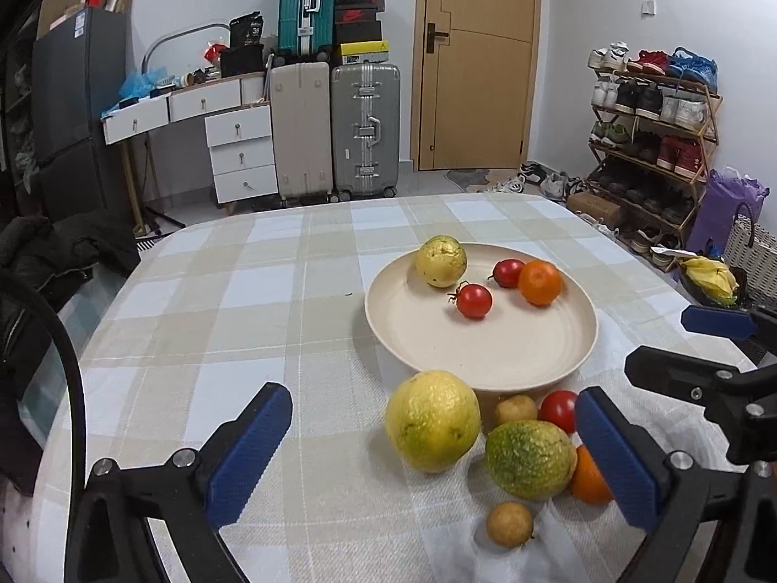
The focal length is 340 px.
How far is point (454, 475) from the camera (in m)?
0.179
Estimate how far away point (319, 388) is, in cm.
22.7
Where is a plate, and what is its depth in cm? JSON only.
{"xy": [522, 349], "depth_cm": 26.7}
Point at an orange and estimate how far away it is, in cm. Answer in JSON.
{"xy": [540, 284], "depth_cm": 30.4}
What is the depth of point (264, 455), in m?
0.084
